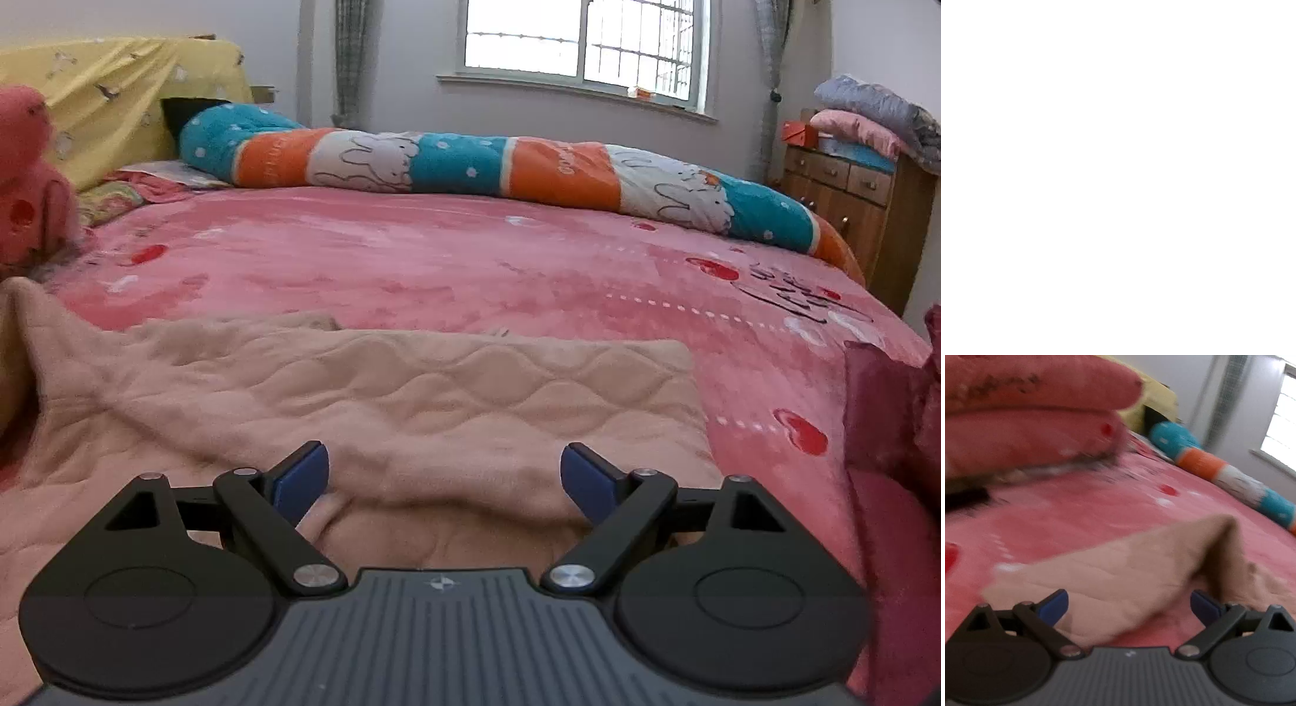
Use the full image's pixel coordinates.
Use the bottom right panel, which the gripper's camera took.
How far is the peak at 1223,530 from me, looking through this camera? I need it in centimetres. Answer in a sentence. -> The z-distance from the camera to the peak at 1223,530 is 20.4 centimetres.
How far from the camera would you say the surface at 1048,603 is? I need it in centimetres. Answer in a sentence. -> The distance from the camera to the surface at 1048,603 is 10.5 centimetres.
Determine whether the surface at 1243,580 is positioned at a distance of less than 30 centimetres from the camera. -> yes
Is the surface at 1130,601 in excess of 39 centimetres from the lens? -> no
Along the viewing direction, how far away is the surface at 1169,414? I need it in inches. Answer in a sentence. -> The surface at 1169,414 sits 55.6 inches from the camera.
